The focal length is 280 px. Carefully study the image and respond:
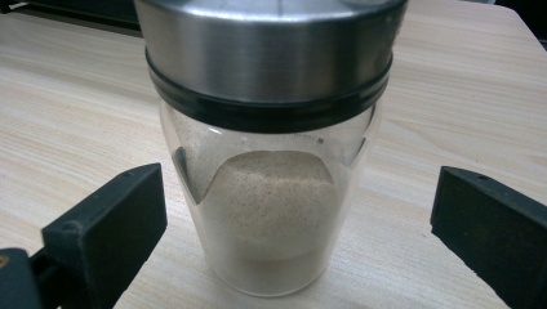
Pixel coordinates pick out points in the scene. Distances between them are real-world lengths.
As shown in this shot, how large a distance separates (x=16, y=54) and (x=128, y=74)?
113mm

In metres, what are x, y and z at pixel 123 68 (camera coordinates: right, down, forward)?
(-0.130, -0.074, 0.243)

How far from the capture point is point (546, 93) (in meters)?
0.231

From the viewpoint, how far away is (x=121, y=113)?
0.202 m

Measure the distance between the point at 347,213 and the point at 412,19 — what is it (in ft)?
0.962

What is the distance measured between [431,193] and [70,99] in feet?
0.847

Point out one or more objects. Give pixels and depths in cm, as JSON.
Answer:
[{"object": "table", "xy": [79, 97], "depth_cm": 21.3}, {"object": "shaker", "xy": [271, 193], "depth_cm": 7.1}]

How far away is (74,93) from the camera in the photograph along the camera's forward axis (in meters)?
0.216

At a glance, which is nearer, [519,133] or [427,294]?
[427,294]

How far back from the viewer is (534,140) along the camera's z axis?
192 mm

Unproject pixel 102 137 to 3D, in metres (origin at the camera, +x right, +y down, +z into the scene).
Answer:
(-0.113, -0.011, 0.185)

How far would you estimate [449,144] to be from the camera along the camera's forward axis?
18.8cm

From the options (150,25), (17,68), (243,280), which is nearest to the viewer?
(150,25)

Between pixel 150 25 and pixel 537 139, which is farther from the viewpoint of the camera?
pixel 537 139

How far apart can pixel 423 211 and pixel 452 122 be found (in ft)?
0.296

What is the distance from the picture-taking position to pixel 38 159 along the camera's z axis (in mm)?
170

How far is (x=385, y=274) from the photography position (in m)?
0.128

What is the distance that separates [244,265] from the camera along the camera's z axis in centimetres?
10.1
